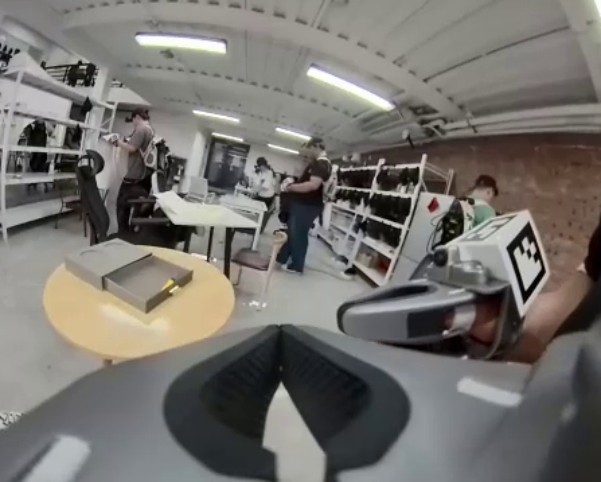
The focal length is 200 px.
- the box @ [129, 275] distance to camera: 47.9 centimeters
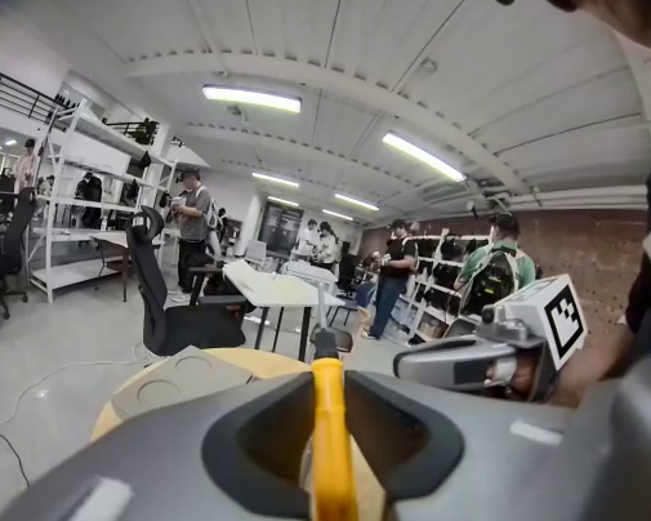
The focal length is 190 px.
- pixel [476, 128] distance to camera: 171.9 centimeters
